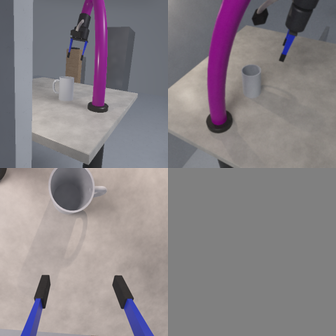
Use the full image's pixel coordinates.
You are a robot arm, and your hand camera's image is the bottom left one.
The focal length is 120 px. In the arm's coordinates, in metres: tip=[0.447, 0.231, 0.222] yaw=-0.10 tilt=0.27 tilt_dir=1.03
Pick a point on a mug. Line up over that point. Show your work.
Mug: at (72, 189)
Where the gripper would land: (68, 242)
Offset right in the image ≈ 0.012 m
Offset up in the image ≈ 0.131 m
Image right, in the arm's axes = (cos(yaw), sin(yaw)) = (cos(-0.10), sin(-0.10)) = (0.995, -0.100)
Image up, in the arm's axes = (-sin(yaw), cos(yaw)) = (0.100, 0.995)
Move = offset right · image right + offset up · image up = 0.012 · (0.995, -0.100) + 0.131 · (0.100, 0.995) = (0.025, 0.129) m
New position = tip + move = (0.447, 0.231) + (0.025, 0.129) = (0.472, 0.360) m
Distance to move = √(0.025² + 0.129²) = 0.131 m
Lined up to begin with (within 0.02 m)? 0.131 ≥ 0.02, so no
